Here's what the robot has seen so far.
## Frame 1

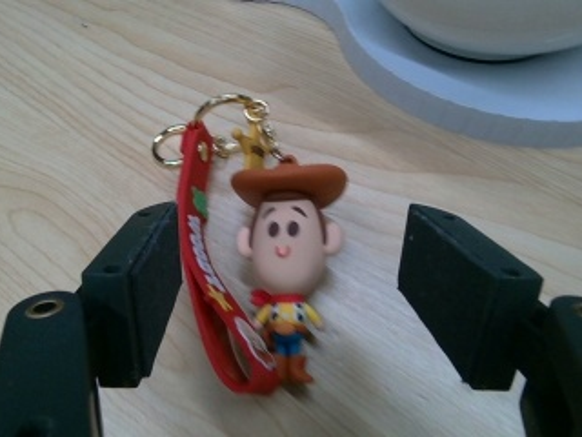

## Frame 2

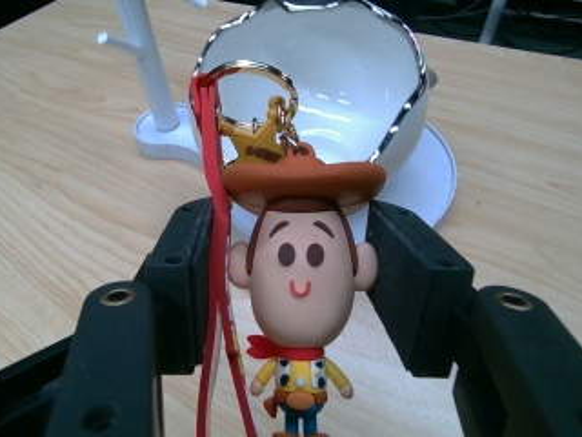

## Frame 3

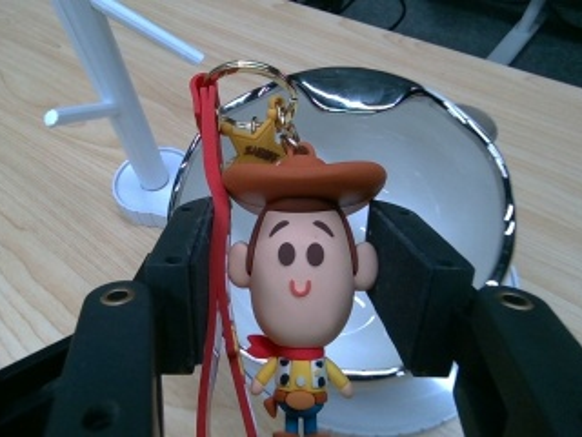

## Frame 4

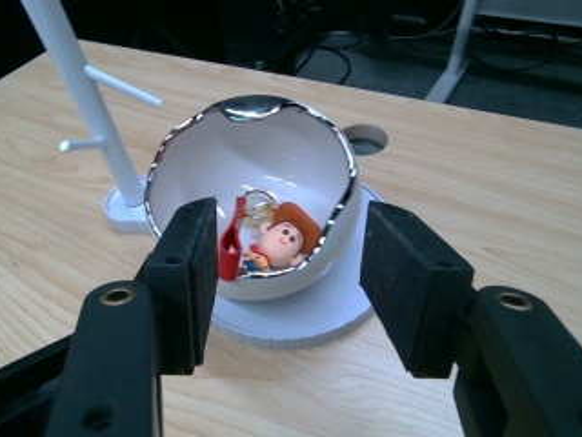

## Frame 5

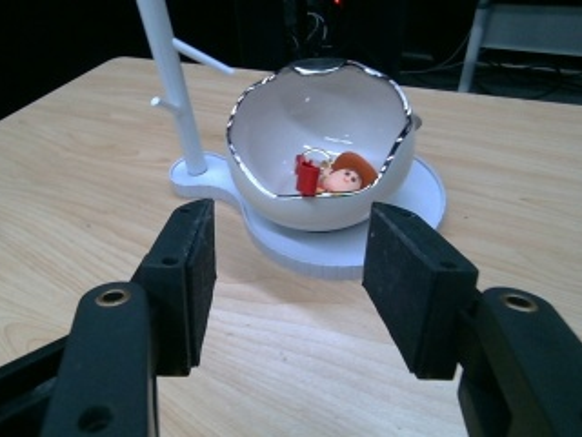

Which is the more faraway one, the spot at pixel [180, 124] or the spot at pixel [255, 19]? spot at pixel [255, 19]
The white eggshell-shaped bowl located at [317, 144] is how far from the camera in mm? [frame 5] 353
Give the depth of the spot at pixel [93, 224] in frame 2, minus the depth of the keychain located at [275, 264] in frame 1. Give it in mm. 154
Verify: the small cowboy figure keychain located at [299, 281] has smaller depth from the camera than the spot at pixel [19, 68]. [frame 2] Yes
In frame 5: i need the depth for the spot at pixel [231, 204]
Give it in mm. 365
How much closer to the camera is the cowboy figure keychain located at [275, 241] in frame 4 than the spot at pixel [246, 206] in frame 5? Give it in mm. 87
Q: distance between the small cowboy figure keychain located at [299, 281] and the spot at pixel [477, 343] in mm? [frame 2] 34
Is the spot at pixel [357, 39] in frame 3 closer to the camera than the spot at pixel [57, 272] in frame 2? No
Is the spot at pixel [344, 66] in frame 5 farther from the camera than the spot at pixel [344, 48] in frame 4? No
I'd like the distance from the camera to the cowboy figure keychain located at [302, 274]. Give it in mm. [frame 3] 84
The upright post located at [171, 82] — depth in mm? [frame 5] 322
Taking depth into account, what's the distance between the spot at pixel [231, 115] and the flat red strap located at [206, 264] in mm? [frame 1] 88
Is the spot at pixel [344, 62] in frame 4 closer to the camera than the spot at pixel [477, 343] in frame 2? No
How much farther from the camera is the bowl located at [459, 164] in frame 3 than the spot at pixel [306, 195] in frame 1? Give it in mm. 35
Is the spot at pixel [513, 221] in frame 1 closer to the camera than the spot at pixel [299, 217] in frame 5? Yes
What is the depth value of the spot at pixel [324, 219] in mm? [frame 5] 266
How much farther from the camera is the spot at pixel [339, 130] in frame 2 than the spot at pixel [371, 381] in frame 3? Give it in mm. 141
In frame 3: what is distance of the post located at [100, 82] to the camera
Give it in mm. 188
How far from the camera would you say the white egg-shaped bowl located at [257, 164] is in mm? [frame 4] 311
